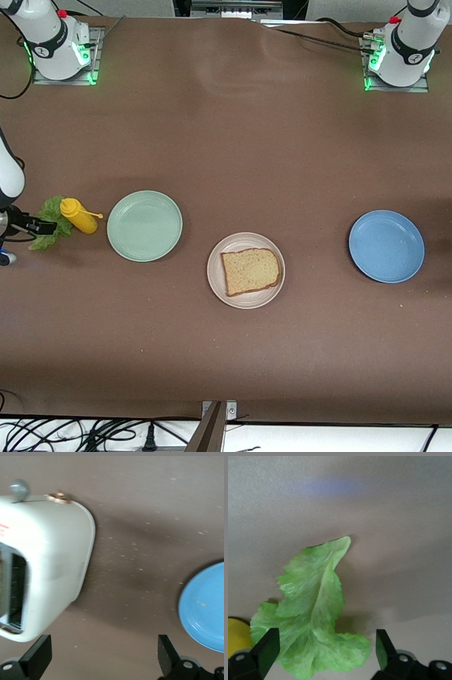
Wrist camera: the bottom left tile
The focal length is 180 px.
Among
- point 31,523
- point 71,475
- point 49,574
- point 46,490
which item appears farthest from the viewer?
point 46,490

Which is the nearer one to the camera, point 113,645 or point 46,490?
point 46,490

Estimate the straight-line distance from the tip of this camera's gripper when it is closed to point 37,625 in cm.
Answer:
15.9

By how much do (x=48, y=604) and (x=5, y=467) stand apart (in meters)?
0.30

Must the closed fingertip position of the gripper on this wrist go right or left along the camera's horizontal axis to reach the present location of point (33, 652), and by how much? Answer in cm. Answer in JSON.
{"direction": "left", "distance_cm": 4.6}

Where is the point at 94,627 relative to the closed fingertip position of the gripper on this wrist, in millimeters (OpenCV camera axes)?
(-39, 85, 292)

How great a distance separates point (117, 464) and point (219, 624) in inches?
14.25

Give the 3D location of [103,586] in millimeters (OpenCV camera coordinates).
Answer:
(-19, 41, 406)

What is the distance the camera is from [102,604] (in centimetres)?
42.4

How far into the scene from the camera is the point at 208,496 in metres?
0.29

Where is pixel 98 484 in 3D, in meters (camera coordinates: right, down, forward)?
(-0.024, -0.153, 0.331)

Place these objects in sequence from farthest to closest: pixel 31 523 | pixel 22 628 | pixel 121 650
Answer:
pixel 121 650, pixel 22 628, pixel 31 523

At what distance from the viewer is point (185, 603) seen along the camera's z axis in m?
0.35

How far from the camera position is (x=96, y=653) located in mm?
486

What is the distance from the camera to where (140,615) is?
0.41m

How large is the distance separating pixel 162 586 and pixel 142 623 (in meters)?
0.11

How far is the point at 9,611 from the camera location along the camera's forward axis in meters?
0.28

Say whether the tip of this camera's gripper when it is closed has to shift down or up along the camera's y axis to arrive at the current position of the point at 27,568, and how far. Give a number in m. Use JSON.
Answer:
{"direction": "up", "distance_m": 0.064}

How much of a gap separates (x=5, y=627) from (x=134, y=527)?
11.00 inches

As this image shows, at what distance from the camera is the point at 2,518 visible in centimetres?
21.9

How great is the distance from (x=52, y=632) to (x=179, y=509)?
44.3 centimetres

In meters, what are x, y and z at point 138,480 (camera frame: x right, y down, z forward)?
(0.046, -0.152, 0.311)

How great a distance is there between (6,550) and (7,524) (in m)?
0.04

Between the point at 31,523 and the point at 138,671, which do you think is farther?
the point at 138,671

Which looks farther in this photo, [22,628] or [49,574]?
[22,628]

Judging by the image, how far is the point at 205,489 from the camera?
290mm

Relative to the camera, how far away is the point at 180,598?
34.4 cm
